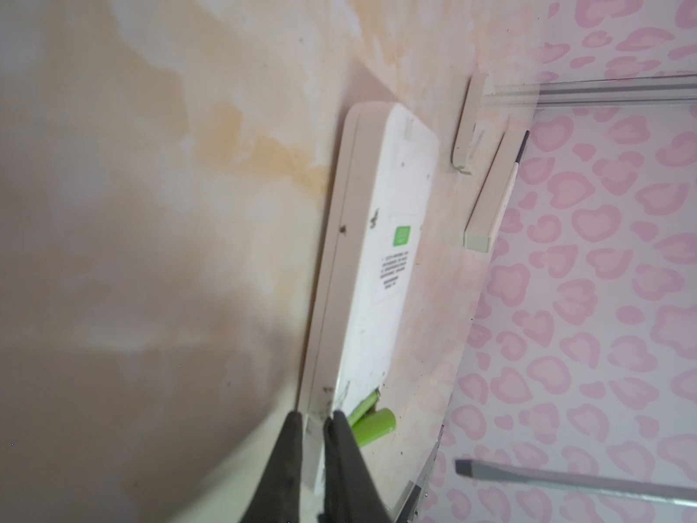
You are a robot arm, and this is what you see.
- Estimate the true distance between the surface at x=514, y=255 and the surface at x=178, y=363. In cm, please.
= 75.6
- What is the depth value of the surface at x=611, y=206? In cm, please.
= 63.4
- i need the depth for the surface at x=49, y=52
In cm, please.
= 3.4
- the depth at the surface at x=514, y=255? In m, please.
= 0.701
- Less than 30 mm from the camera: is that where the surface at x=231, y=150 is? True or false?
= false
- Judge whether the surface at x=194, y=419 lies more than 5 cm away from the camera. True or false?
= true
